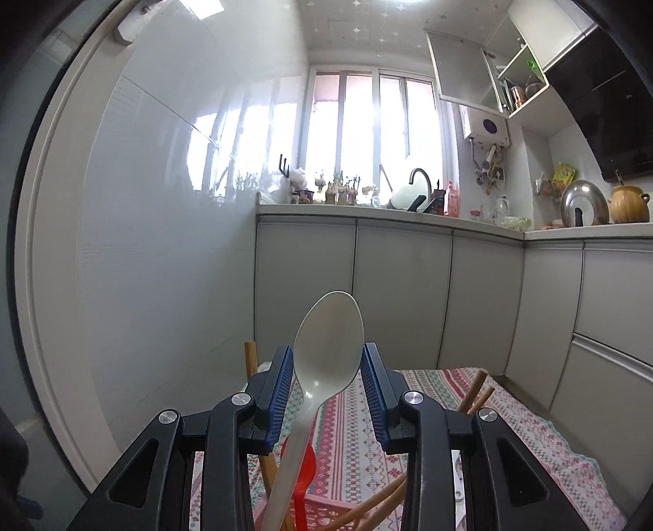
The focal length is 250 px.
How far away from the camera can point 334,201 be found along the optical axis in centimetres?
150.6

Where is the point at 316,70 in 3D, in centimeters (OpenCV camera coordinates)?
(-9.2, -177.8, 149.9)

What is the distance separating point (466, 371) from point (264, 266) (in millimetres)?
814

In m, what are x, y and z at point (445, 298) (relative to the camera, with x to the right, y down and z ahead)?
(0.479, 0.048, 0.951)

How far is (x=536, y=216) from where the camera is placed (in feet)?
3.54

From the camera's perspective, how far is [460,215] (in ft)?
4.68

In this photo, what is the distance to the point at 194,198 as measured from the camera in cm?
52.7

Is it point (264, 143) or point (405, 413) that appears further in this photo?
point (264, 143)

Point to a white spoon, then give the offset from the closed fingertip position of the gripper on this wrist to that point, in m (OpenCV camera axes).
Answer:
(328,339), offset (-0.001, -0.010, -0.002)

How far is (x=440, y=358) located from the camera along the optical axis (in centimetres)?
98.4

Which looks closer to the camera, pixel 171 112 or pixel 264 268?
pixel 171 112

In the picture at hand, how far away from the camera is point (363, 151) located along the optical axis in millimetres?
1578

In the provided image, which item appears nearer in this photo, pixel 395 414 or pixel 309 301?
pixel 395 414

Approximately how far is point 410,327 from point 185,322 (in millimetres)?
814

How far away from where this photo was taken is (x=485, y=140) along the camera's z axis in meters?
1.24

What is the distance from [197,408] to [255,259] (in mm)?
621

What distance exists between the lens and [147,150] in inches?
12.95

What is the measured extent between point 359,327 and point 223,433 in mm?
86
